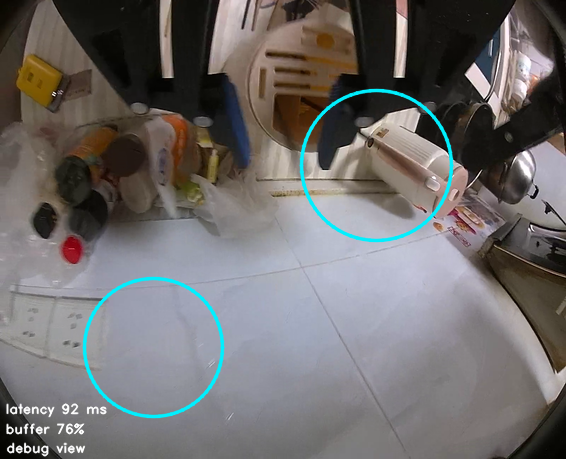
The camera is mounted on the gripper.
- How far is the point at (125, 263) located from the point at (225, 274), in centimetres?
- Around 14.3 centimeters
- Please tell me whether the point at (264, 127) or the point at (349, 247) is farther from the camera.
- The point at (349, 247)
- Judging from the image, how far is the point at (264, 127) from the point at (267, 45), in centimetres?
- Around 8.3 centimeters
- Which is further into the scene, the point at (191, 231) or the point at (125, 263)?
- The point at (191, 231)
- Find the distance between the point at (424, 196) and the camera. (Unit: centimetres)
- Around 32.6 centimeters
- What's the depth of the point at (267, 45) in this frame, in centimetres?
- Around 14.7 centimeters
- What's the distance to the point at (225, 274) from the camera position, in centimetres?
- Around 25.1 centimeters
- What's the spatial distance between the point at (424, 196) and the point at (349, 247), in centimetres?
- Around 17.2 centimeters
